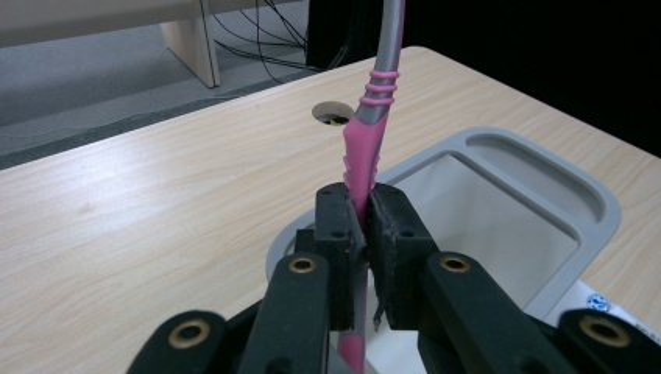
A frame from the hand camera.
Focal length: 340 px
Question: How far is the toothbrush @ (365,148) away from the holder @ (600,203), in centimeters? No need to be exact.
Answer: 12

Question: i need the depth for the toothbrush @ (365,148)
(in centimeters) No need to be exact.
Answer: 9

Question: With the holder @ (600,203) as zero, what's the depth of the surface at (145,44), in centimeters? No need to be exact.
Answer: 176

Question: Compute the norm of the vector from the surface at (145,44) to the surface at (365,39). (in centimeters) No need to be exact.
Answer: 137

